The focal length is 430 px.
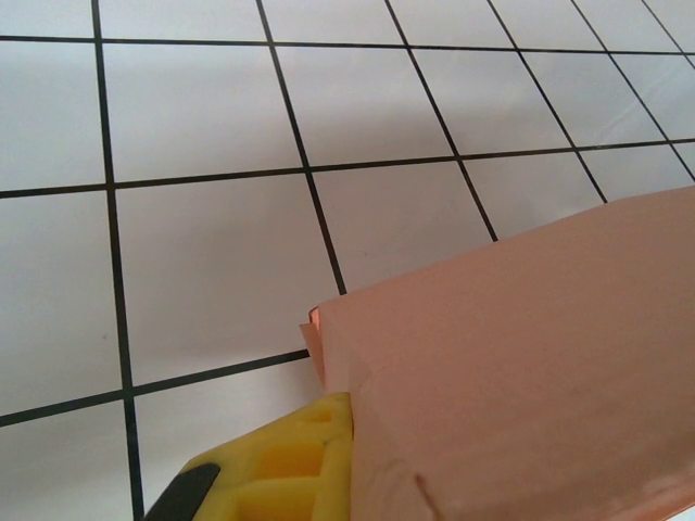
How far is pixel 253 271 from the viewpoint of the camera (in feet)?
0.68

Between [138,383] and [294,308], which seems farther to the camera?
[294,308]

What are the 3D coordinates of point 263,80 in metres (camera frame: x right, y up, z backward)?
(-0.050, 0.111, -0.261)

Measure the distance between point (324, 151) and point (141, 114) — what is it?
0.10 m

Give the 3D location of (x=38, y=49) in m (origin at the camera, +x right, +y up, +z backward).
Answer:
(-0.167, 0.116, -0.231)

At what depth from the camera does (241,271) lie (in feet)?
0.67

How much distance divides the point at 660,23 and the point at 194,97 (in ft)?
1.51

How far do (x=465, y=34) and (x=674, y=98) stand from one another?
0.655 ft

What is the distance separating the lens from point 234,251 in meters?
0.21

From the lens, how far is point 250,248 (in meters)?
0.21

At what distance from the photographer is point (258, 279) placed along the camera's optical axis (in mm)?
205

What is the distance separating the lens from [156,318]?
0.611ft

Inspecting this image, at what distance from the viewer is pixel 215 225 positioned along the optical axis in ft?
0.69

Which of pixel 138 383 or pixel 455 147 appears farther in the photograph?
pixel 455 147

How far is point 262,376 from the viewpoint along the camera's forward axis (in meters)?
0.19

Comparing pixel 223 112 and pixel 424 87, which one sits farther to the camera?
pixel 424 87

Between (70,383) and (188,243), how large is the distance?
2.98 inches
